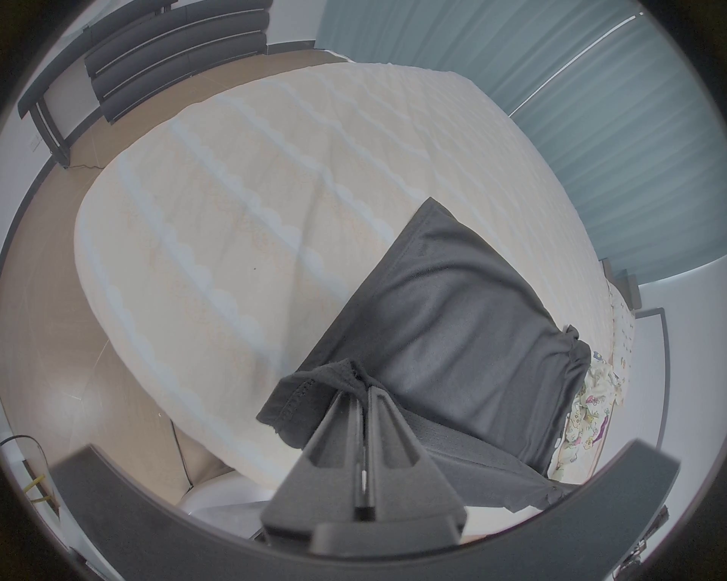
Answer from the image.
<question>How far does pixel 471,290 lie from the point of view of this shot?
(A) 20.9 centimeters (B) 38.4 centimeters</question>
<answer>(A) 20.9 centimeters</answer>
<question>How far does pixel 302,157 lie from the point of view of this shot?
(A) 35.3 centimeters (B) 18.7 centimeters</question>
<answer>(B) 18.7 centimeters</answer>
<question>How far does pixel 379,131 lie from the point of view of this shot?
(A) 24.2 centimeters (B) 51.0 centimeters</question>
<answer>(A) 24.2 centimeters</answer>
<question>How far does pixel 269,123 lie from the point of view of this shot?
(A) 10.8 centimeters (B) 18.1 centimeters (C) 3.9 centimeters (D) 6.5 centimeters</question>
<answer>(B) 18.1 centimeters</answer>
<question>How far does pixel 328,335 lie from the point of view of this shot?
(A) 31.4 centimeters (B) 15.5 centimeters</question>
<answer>(B) 15.5 centimeters</answer>
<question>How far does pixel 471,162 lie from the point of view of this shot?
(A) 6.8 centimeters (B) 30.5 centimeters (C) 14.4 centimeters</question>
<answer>(B) 30.5 centimeters</answer>
